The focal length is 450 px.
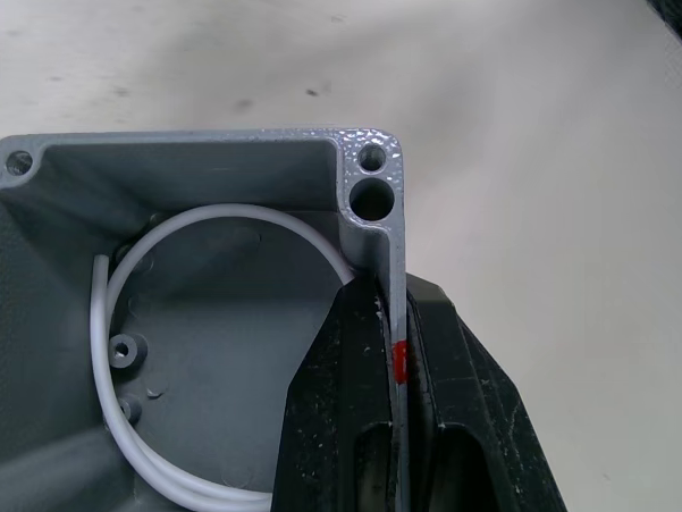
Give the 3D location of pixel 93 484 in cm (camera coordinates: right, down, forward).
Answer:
(-4.9, 4.5, 8.7)

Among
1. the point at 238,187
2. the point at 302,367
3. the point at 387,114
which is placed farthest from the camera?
the point at 387,114

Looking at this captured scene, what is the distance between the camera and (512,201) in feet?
0.451

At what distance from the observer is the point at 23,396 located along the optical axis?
0.080 metres

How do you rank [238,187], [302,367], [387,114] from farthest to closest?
1. [387,114]
2. [238,187]
3. [302,367]

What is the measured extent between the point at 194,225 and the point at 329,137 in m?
0.047

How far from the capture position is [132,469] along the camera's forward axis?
9.8 centimetres

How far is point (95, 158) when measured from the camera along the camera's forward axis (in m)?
0.079

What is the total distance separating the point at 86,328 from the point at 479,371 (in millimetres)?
82

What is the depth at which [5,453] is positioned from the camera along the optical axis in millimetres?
75

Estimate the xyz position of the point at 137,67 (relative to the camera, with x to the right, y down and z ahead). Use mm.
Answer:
(-69, -64, 151)

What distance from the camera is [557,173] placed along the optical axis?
141mm

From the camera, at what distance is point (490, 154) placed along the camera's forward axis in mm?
142

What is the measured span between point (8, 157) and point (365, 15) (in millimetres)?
126

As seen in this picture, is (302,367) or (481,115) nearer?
(302,367)

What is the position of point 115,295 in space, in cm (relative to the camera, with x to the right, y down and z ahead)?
(-5.1, 0.9, 10.1)

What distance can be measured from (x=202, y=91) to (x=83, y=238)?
74mm

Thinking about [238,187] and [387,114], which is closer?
[238,187]

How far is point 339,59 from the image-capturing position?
0.500 feet

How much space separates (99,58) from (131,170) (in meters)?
0.096

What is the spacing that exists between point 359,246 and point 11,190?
0.200 feet

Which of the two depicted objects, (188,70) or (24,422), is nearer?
(24,422)

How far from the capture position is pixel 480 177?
0.139 meters
